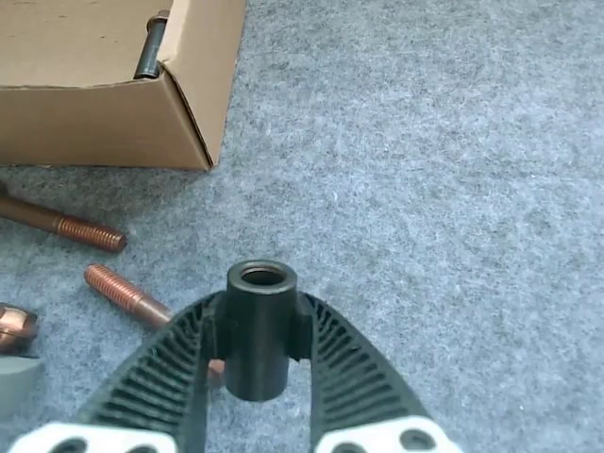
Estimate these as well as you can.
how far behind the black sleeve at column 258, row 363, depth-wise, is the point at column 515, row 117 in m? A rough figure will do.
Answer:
0.09
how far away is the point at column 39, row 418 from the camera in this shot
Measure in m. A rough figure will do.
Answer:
0.16
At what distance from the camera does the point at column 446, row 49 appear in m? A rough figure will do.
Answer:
0.22
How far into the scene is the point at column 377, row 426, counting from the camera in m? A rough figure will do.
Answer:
0.08
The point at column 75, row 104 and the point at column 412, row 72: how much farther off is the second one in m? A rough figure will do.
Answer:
0.06
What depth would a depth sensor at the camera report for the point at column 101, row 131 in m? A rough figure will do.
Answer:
0.17
